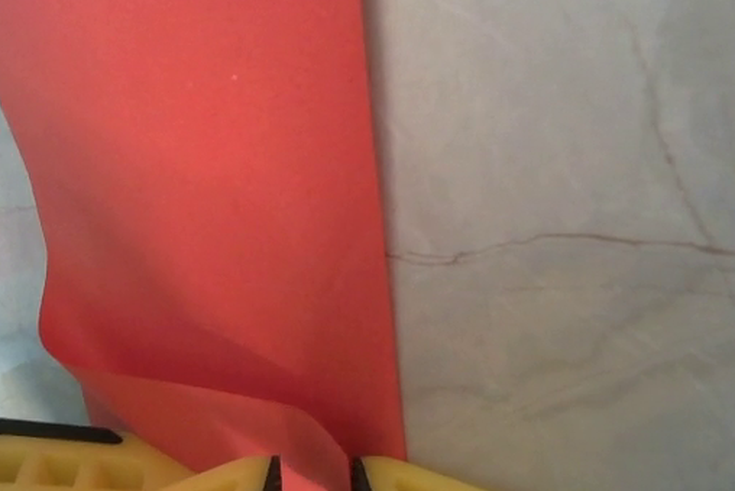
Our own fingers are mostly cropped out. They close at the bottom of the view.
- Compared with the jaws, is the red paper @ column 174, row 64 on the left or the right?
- left
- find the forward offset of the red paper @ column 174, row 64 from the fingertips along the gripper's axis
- 2.4 cm
